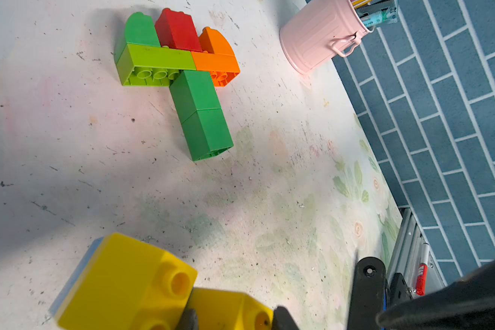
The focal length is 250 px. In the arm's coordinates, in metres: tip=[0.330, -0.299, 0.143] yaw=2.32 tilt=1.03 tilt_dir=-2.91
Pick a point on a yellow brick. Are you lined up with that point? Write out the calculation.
Yellow brick: pixel (230, 301)
Going straight down, the gripper lands at: (235, 312)
Offset right in the picture ≈ -0.009 m
Offset up in the picture ≈ 0.004 m
Picture right, in the arm's axes = (cos(yaw), sin(yaw)) = (cos(2.32), sin(2.32)) = (-0.681, 0.732)
Picture up, in the arm's axes = (-sin(yaw), cos(yaw)) = (-0.732, -0.681)
Move = offset right · picture right + offset up · picture up = -0.009 · (-0.681, 0.732) + 0.004 · (-0.732, -0.681) = (0.003, -0.009) m
New position = tip + move = (0.330, -0.299) + (0.003, -0.009) = (0.333, -0.308) m
Length of the move = √(0.003² + (-0.009)²) = 0.009 m
Lined up (within 0.02 m)? 0.009 < 0.02, so yes
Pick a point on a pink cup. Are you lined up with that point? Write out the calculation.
Pink cup: pixel (316, 35)
Going straight down, the gripper lands at: (235, 312)
Offset right in the picture ≈ 0.221 m
Offset up in the picture ≈ 0.339 m
Picture right, in the arm's axes = (cos(yaw), sin(yaw)) = (cos(2.32), sin(2.32)) = (-0.681, 0.732)
Picture up, in the arm's axes = (-sin(yaw), cos(yaw)) = (-0.732, -0.681)
Move = offset right · picture right + offset up · picture up = 0.221 · (-0.681, 0.732) + 0.339 · (-0.732, -0.681) = (-0.399, -0.069) m
New position = tip + move = (0.330, -0.299) + (-0.399, -0.069) = (-0.069, -0.368) m
Length of the move = √((-0.399)² + (-0.069)²) = 0.405 m
Lined up (within 0.02 m)? 0.405 ≥ 0.02, so no
